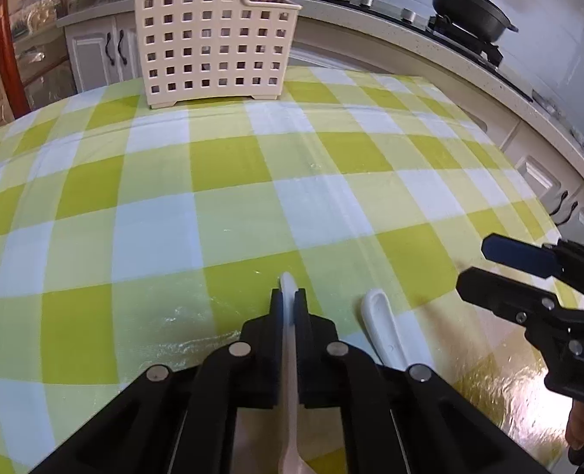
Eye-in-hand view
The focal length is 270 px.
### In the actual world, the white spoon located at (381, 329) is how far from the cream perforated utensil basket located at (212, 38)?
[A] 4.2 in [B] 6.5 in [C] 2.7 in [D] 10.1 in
D

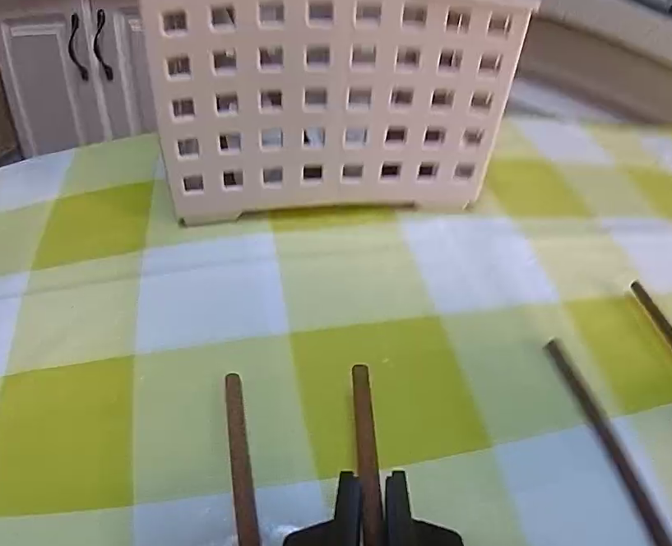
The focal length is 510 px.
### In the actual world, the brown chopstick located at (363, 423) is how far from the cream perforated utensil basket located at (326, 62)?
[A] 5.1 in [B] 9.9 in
A

